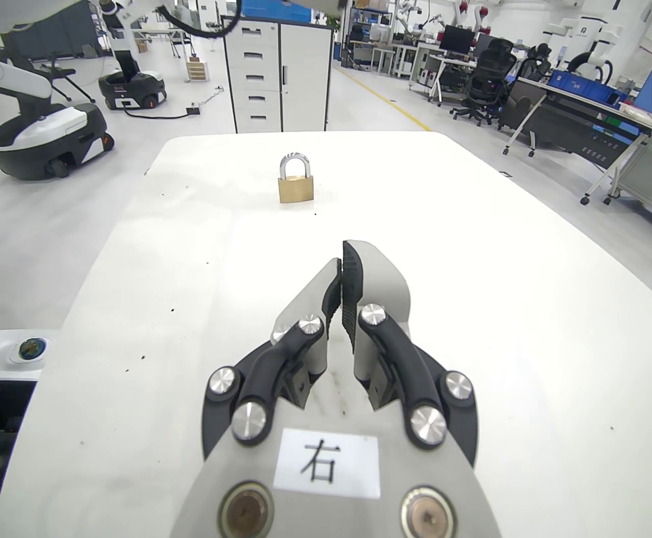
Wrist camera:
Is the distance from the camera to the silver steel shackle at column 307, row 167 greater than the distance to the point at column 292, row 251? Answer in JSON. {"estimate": true}
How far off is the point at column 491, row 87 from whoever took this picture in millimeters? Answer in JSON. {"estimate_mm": 3367}
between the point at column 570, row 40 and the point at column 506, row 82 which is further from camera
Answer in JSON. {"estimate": "point at column 506, row 82"}
